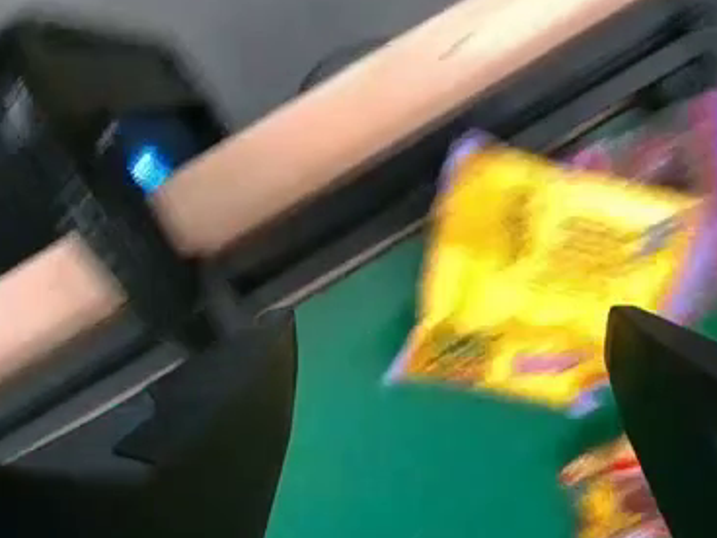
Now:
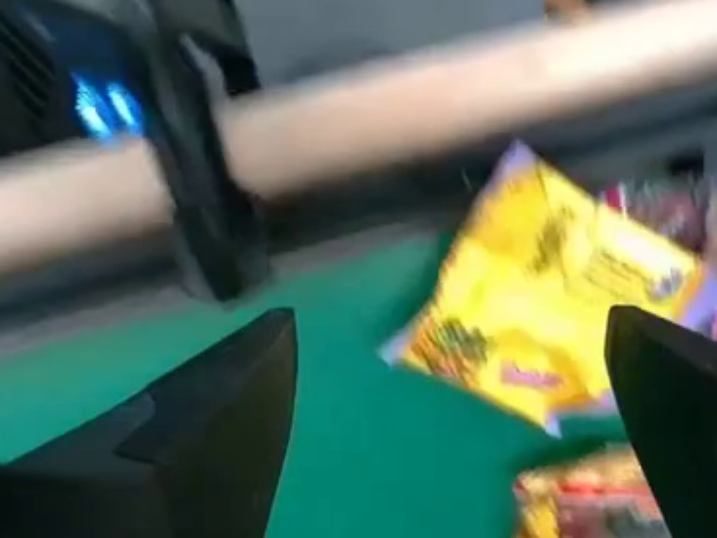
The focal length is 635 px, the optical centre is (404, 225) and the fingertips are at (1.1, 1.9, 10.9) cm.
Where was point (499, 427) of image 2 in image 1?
[531, 418]
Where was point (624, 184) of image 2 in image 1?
[599, 135]
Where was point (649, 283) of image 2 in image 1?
[639, 236]
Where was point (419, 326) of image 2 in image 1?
[416, 338]
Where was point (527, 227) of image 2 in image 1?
[495, 213]
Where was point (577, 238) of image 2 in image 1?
[549, 212]
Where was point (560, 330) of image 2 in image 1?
[557, 310]
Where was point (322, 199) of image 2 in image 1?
[275, 239]
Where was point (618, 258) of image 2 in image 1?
[599, 220]
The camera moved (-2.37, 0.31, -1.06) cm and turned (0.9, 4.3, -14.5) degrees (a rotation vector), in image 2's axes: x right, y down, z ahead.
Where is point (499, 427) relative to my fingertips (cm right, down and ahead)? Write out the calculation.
In image 1: (531, 418)
Lens distortion: small
Corrected for the turn = (531, 418) rotated by (-0.9, -4.3, 14.5) degrees = (430, 447)
Parallax in x = 430 − 499 = -69 px
Pixels from centre = 430 − 404 = 26 px
Depth = (focal length × move right − pixels from centre × move ahead) ÷ parallax = (635 × (-2.37) − 26 × (-1.06)) ÷ (-69) = (-1504.95 − (-27.56)) ÷ (-69) = -1477.39 ÷ (-69) = 21.4 cm
Right of the camera = (x − centre x) × depth ÷ focal length = (499 − 404) × 21.4 ÷ 635 = 3.2 cm
Down from the camera = (y − centre y) × depth ÷ focal length = (427 − 225) × 21.4 ÷ 635 = 6.8 cm
From the fingertips = (right, down, depth) − fingertips = (3.2, 6.8, 21.4) − (1.1, 1.9, 10.9) = (2.1, 4.9, 10.5) cm
Between the fingers? no
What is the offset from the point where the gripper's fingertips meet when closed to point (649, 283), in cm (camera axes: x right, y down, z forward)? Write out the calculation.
In image 1: (639, 236)
Lens distortion: small
Corrected for the turn = (639, 236) rotated by (-0.9, -4.3, 14.5) degrees = (576, 297)
Parallax in x = 576 − 649 = -73 px
Pixels from centre = 576 − 404 = 172 px
Depth = (focal length × move right − pixels from centre × move ahead) ÷ parallax = (635 × (-2.37) − 172 × (-1.06)) ÷ (-73) = (-1504.95 − (-182.32)) ÷ (-73) = -1322.63 ÷ (-73) = 18.1 cm
Right of the camera = (x − centre x) × depth ÷ focal length = (649 − 404) × 18.1 ÷ 635 = 7.0 cm
Down from the camera = (y − centre y) × depth ÷ focal length = (283 − 225) × 18.1 ÷ 635 = 1.7 cm
From the fingertips = (right, down, depth) − fingertips = (7.0, 1.7, 18.1) − (1.1, 1.9, 10.9) = (5.9, -0.2, 7.2) cm
Between the fingers? no
